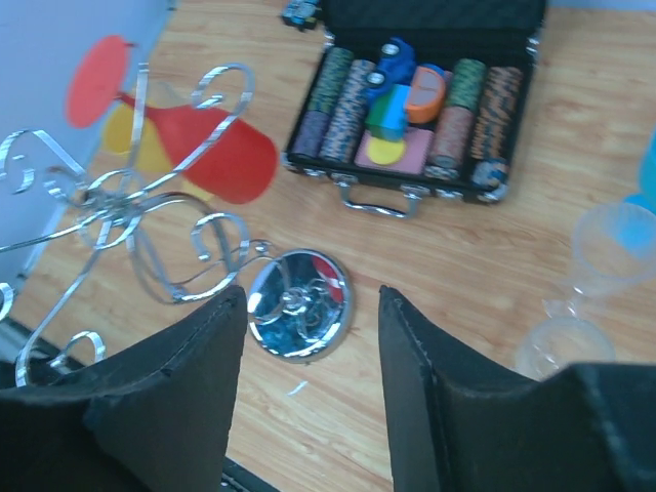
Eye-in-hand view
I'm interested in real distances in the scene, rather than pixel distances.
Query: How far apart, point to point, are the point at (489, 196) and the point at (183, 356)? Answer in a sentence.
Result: The straight-line distance between the point at (489, 196) and the point at (183, 356) is 47 cm.
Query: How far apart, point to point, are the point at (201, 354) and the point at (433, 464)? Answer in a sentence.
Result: The straight-line distance between the point at (201, 354) and the point at (433, 464) is 5 cm.
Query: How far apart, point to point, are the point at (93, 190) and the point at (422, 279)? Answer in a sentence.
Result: The straight-line distance between the point at (93, 190) and the point at (422, 279) is 37 cm.
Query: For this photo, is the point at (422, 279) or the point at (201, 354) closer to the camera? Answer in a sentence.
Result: Of the point at (422, 279) and the point at (201, 354), the shallower in depth is the point at (201, 354).
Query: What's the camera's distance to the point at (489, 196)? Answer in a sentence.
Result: The camera depth at the point at (489, 196) is 50 cm.
